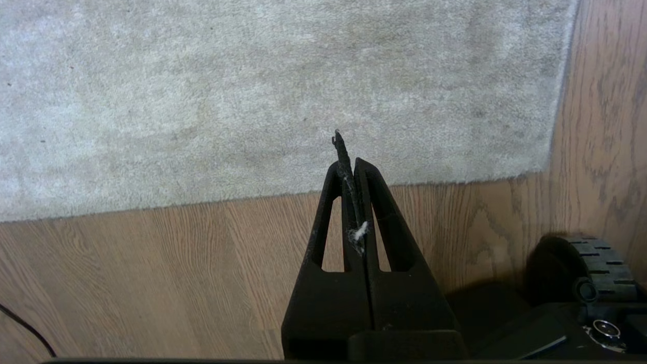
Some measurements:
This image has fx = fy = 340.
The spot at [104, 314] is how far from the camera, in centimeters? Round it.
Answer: around 64cm
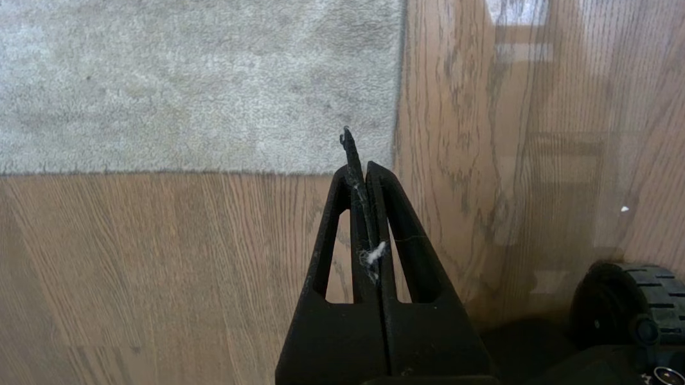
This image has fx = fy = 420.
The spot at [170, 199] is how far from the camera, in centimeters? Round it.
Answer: around 51cm
